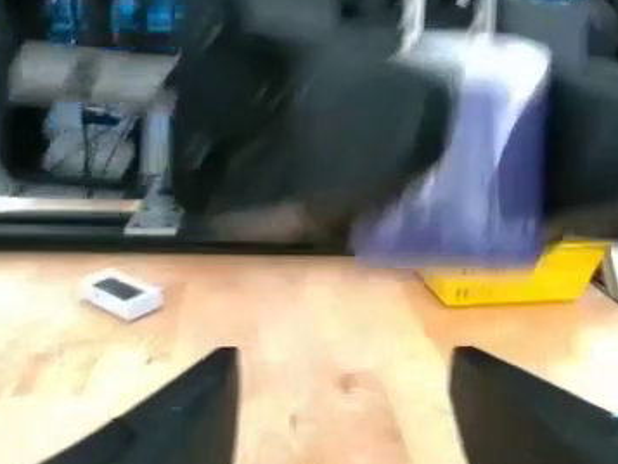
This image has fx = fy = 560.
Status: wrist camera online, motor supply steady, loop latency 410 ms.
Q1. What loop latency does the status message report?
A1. The reported loop latency is 410 ms.

Q2. Report the spot located at (476, 156)'s offset above or below the gripper's aim line in the gripper's frame. [centimetres] No need to be exact.
A2. up: 4

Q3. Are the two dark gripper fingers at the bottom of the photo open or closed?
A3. The gripper fingers are open, with a gap between them.

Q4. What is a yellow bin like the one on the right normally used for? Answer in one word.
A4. Storage

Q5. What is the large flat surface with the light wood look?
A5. It is a wooden tabletop.

Q6. left or right of the jaws: the spot located at (476, 156)
A6. right

